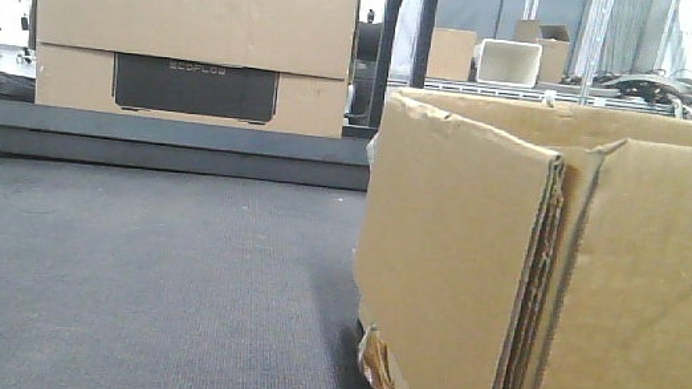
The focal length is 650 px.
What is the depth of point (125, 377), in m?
0.43
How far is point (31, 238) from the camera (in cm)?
67.9
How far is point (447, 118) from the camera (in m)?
0.35
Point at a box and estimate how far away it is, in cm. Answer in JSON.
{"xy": [228, 49], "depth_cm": 99.0}
